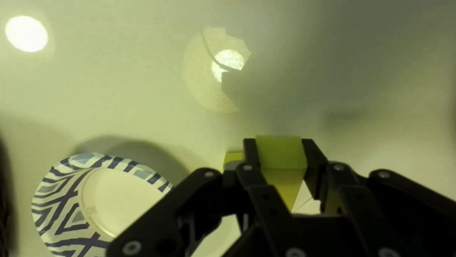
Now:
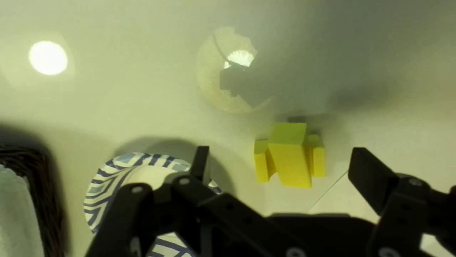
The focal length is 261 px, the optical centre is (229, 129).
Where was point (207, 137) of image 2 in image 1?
[180, 142]
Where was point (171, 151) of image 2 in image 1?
[135, 155]
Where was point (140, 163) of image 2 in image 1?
[99, 165]
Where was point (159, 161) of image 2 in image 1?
[120, 165]
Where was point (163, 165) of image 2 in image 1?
[124, 169]
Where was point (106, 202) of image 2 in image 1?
[58, 203]
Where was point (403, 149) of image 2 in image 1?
hidden
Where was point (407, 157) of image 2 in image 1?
hidden
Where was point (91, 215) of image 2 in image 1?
[39, 215]
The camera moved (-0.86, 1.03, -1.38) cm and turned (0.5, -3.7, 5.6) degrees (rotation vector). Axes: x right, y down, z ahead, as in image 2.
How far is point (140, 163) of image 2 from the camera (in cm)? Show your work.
In image 1: (99, 165)
Lens distortion: small
With the camera's turn undone = (99, 165) rotated by (-0.5, 3.7, -5.6) degrees = (123, 178)
Parallax in x = 123 − 140 = -17 px
Pixels from centre = 123 − 229 = -106 px
Depth = (focal length × move right − pixels from centre × move ahead) ÷ parallax = (261 × (-0.86) − (-106) × (-1.38)) ÷ (-17) = (-224.46 − 146.28) ÷ (-17) = -370.74 ÷ (-17) = 21.8 cm
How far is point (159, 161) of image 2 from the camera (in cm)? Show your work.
In image 1: (120, 165)
Lens distortion: small
With the camera's turn undone = (120, 165) rotated by (-0.5, 3.7, -5.6) degrees = (143, 176)
Parallax in x = 143 − 159 = -16 px
Pixels from centre = 143 − 229 = -86 px
Depth = (focal length × move right − pixels from centre × move ahead) ÷ parallax = (261 × (-0.86) − (-86) × (-1.38)) ÷ (-16) = (-224.46 − 118.68) ÷ (-16) = -343.14 ÷ (-16) = 21.4 cm
